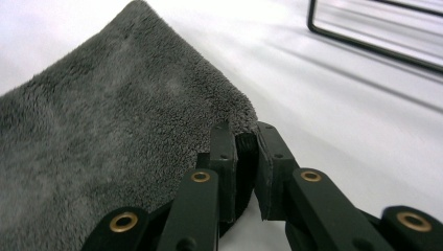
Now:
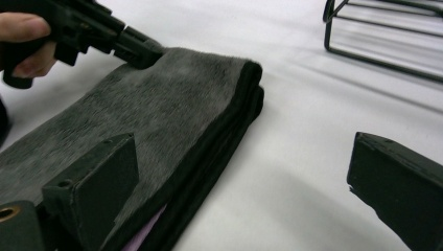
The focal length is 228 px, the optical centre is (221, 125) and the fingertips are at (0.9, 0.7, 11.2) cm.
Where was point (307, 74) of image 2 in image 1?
[287, 60]
